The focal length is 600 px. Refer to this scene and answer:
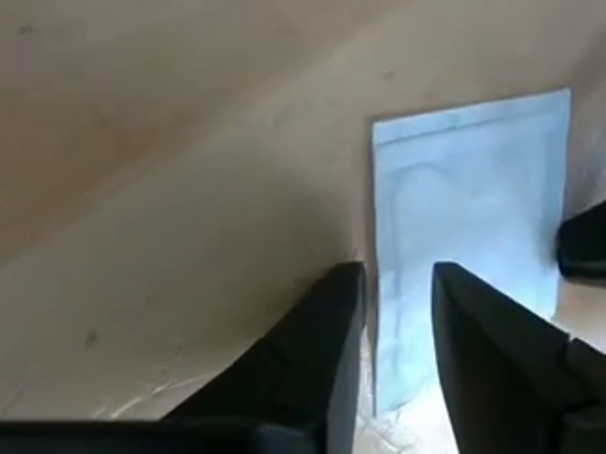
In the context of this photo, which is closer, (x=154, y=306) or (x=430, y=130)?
(x=154, y=306)

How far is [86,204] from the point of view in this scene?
7.6cm

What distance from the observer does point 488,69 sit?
0.375 ft

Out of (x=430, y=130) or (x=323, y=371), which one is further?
(x=430, y=130)

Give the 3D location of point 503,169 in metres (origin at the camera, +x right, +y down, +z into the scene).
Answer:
(0.043, -0.012, 0.126)

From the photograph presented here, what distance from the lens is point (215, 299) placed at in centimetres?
9.1

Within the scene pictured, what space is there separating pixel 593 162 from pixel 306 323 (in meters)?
0.102

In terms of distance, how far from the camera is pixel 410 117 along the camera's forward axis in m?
0.106

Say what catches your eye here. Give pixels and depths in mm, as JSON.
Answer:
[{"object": "packet", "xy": [473, 215], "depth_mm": 124}]

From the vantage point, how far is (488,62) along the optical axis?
0.373ft

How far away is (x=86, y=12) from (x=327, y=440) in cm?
5.5

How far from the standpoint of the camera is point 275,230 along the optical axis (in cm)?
9.4

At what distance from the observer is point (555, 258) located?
0.148 metres

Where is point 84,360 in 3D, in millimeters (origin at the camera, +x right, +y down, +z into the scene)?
(-28, 17, 81)

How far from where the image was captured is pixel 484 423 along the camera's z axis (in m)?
0.080

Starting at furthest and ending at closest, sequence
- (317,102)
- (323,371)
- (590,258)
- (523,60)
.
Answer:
1. (590,258)
2. (523,60)
3. (317,102)
4. (323,371)

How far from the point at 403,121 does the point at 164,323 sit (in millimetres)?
52

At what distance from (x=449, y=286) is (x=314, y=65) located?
4.0cm
